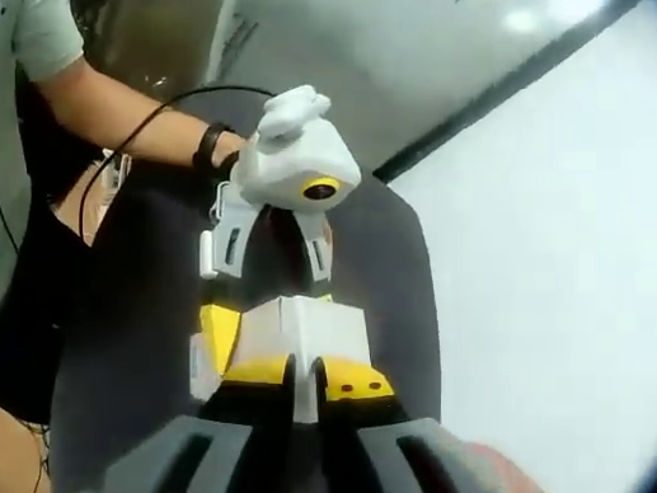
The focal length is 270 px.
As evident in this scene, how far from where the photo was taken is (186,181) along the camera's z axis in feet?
1.039

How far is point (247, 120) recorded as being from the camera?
1.485ft

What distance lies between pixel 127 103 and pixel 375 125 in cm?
77.2

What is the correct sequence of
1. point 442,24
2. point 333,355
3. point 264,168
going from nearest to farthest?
point 333,355 → point 264,168 → point 442,24

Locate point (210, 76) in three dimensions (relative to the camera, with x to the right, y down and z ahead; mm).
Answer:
(-385, -561, 698)

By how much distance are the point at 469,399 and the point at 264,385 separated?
0.592m

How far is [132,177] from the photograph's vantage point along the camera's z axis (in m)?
0.261

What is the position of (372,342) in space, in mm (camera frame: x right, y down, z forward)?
(78, 165, 438)

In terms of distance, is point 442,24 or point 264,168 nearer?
point 264,168

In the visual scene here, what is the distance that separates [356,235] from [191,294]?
13.42 inches

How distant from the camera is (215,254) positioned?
16.1cm

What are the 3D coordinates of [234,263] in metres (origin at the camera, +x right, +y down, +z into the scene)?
(-0.061, 0.012, 0.168)

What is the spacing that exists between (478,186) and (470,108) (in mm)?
284

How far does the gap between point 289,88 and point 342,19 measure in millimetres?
281

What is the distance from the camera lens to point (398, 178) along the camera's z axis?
942mm

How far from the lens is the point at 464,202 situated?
68.2 centimetres

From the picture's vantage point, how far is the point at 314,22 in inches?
20.93

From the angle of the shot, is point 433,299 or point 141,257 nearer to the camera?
point 141,257

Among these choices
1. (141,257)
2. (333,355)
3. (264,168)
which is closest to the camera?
(333,355)

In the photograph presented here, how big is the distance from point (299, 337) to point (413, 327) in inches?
18.78

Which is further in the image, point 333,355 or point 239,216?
point 239,216

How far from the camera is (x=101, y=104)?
0.575 ft

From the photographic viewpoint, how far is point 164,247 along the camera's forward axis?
266 mm
